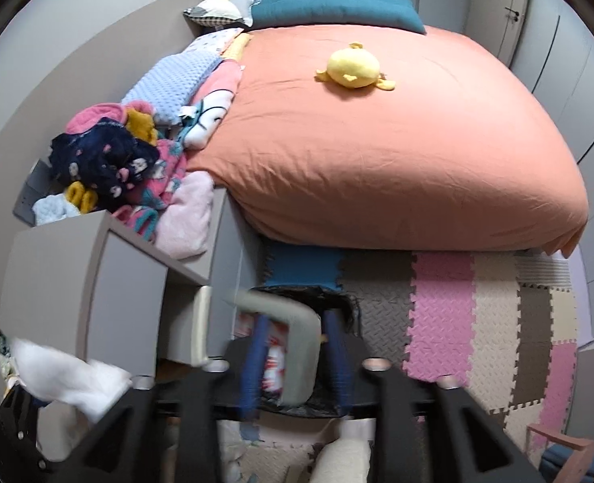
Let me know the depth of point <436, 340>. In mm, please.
777 millimeters.
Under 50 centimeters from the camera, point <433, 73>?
No.
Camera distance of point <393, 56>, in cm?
81.7 centimeters.
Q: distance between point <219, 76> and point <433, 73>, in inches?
33.5 inches.
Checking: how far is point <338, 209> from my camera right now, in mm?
693 millimeters.
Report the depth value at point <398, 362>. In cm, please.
76.9 centimeters.
